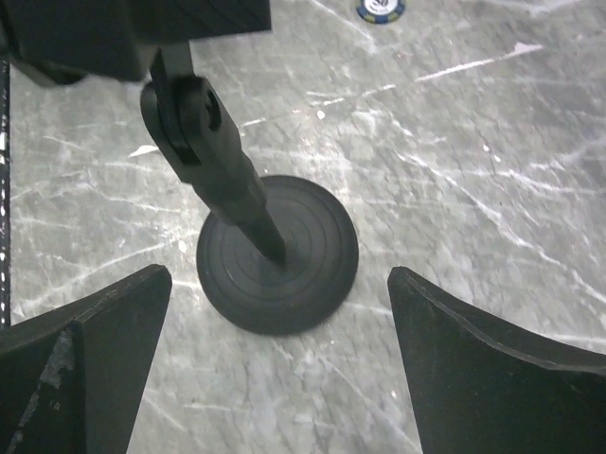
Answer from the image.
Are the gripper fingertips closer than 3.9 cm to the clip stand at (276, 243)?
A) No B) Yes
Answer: A
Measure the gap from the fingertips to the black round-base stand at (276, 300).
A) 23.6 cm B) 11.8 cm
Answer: B
